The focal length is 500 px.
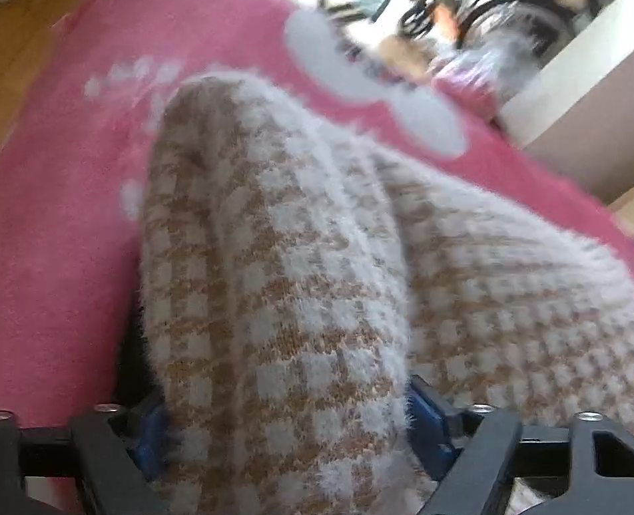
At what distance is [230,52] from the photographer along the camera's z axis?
0.293 meters

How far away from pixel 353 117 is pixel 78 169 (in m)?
0.193

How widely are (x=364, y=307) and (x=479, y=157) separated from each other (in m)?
0.356

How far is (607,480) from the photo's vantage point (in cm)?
6.6

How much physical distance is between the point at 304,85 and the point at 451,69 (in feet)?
4.619

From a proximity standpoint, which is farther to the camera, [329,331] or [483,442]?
[329,331]

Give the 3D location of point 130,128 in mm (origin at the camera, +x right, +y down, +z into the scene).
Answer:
(-91, -64, 227)

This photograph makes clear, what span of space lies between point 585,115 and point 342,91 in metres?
1.395

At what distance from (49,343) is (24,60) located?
0.885 meters

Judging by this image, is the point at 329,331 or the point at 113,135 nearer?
the point at 329,331

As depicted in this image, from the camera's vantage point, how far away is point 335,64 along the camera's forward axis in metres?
0.356

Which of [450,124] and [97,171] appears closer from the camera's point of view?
[97,171]

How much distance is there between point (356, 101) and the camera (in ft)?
1.140

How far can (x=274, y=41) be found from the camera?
326 mm

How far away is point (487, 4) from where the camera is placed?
5.076 ft

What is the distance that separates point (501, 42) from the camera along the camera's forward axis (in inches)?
59.87

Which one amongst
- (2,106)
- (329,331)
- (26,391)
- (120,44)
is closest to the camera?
(329,331)

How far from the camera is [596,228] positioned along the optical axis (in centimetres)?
54.3

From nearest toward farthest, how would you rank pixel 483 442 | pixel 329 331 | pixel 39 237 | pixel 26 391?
pixel 483 442
pixel 329 331
pixel 26 391
pixel 39 237

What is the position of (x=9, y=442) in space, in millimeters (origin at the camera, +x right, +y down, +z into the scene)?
(-56, 34, 74)

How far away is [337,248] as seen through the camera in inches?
4.89

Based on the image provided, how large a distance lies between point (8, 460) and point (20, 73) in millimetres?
945

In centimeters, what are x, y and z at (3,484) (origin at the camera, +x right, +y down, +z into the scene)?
(-4.9, 3.6, 6.1)
